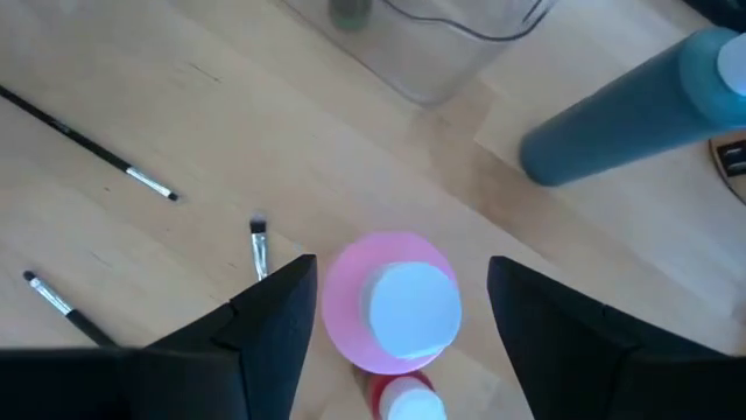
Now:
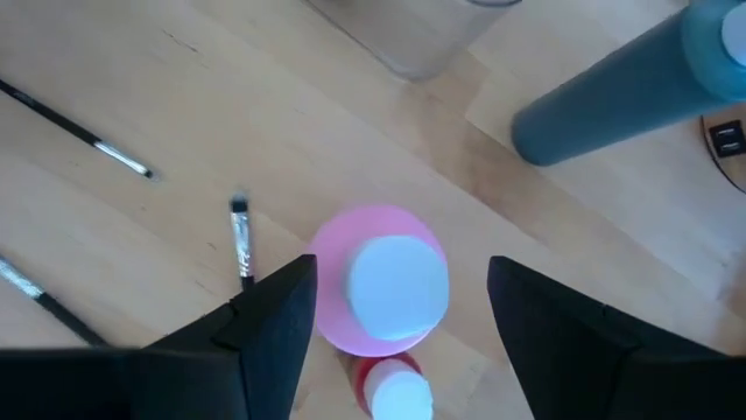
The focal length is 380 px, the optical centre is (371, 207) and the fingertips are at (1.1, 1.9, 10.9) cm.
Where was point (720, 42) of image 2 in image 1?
[717, 73]
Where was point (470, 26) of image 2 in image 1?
[477, 57]
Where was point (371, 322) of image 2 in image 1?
[388, 342]
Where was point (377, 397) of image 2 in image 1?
[391, 413]
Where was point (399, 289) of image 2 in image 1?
[416, 310]
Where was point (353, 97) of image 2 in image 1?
[367, 122]
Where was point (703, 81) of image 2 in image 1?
[701, 109]
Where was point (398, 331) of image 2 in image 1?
[413, 350]
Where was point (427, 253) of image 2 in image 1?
[439, 278]
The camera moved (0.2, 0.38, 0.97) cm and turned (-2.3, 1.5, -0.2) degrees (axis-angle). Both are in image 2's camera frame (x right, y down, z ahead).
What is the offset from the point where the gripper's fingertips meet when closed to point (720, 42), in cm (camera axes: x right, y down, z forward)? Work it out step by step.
Match in image 1: (717, 73)
Lens distortion: small
Without the rotation = (717, 73) rotated by (2.3, -1.5, 0.2) degrees = (705, 60)
Disparity in y = 60 − 42 = 18 px
Pixels from centre = 60 − 207 = -147 px
Depth = (focal length × move down − pixels from centre × move ahead) ÷ disparity = (380 × 0.38 − (-147) × 0.97) ÷ 18 = (144.4 − (-142.59)) ÷ 18 = 286.99 ÷ 18 = 15.9 cm
Right of the camera ≈ 14.8 cm
Down from the camera ≈ -6.9 cm
Offset = (right, down, depth) − fingertips = (14.8, -6.9, 15.9) − (1.1, 1.9, 10.9) = (13.7, -8.8, 5.0) cm
Between the fingers? no
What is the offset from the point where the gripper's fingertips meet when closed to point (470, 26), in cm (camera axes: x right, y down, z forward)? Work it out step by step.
Match in image 1: (477, 57)
Lens distortion: small
Without the rotation = (477, 57) rotated by (2.3, -1.5, 0.2) degrees = (469, 41)
Disparity in y = 41 − 26 = 15 px
Pixels from centre = 41 − 207 = -166 px
Depth = (focal length × move down − pixels from centre × move ahead) ÷ disparity = (380 × 0.38 − (-166) × 0.97) ÷ 15 = (144.4 − (-161.02)) ÷ 15 = 305.42 ÷ 15 = 20.4 cm
Right of the camera = (x − centre x) × depth ÷ focal length = (470 − 371) × 20.4 ÷ 380 = 5.3 cm
Down from the camera = (y − centre y) × depth ÷ focal length = (26 − 207) × 20.4 ÷ 380 = -9.7 cm
Offset = (right, down, depth) − fingertips = (5.3, -9.7, 20.4) − (1.1, 1.9, 10.9) = (4.2, -11.6, 9.5) cm
Between the fingers? no
